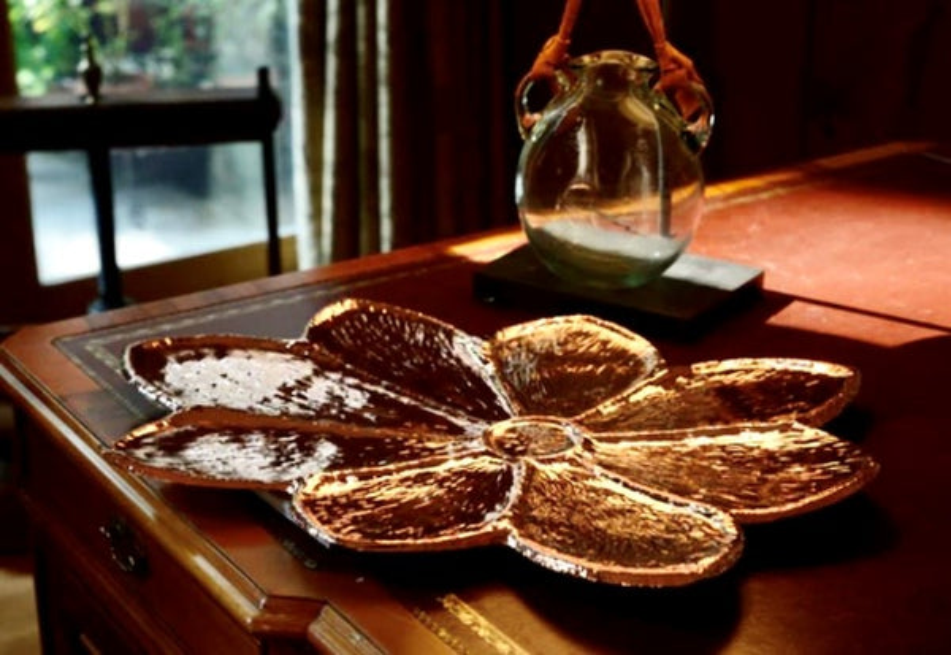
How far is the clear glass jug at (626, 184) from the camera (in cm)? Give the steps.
Edges: (612, 50), (612, 288)
Actual size ≈ 19.3 cm
Apparent size = 288 − 50 = 238 px
Focal length ≈ 1270 px
Distance from the camera = focal length × actual size / apparent size = 1270 × 19.3 / 238 = 103.0 cm
